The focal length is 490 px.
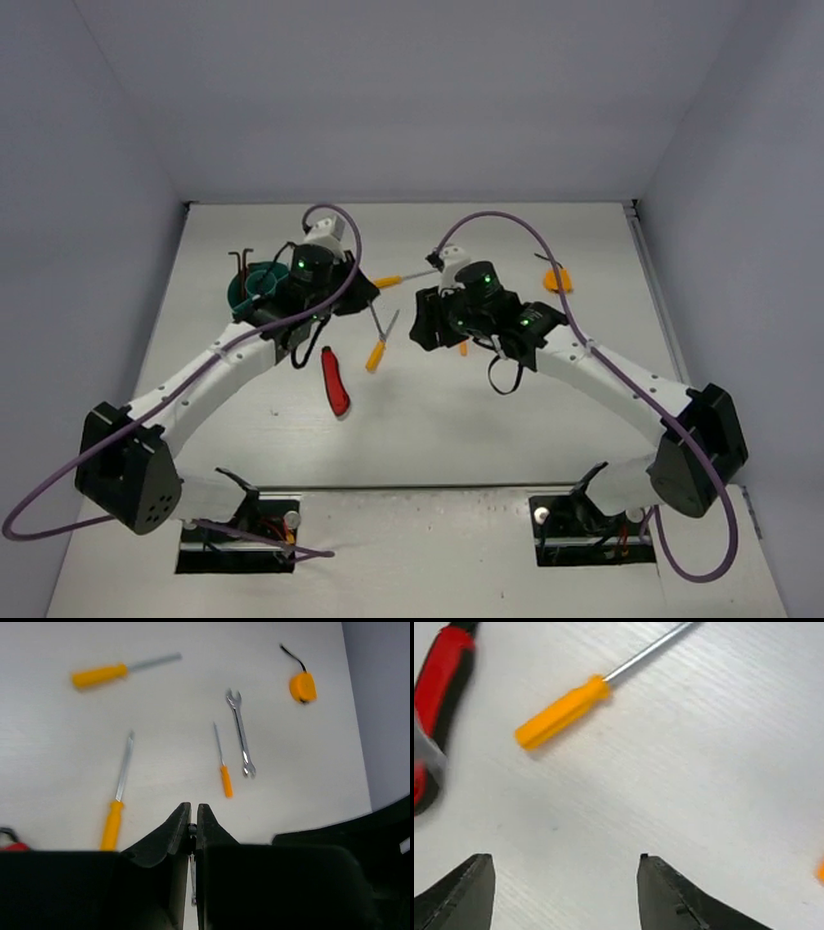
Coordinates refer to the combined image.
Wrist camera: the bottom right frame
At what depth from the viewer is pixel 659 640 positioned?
1.024 feet

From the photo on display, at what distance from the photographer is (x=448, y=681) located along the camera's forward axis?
12.83 inches

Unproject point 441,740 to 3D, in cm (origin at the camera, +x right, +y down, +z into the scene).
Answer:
(-12.4, -2.5, 33.4)

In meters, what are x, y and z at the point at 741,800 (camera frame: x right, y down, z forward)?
(0.070, 0.015, 0.297)

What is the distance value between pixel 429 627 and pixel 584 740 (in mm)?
147

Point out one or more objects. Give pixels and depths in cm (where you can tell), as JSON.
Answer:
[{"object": "table", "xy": [580, 811], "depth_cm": 31.7}, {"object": "knife", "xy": [427, 717]}]

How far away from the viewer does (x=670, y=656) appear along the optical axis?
31.2 cm

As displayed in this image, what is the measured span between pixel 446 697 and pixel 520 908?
0.151m

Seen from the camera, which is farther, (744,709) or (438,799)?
(438,799)

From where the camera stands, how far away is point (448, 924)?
0.310 ft

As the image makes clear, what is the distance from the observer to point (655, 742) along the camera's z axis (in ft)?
1.018

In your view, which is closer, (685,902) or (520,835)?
(685,902)

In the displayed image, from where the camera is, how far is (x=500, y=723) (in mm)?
334

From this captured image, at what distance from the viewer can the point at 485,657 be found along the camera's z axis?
34.0 centimetres

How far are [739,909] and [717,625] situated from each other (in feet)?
0.555

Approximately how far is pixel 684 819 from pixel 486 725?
5.82 inches

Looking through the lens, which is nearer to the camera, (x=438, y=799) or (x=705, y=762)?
(x=705, y=762)

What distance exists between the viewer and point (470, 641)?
33.5 centimetres
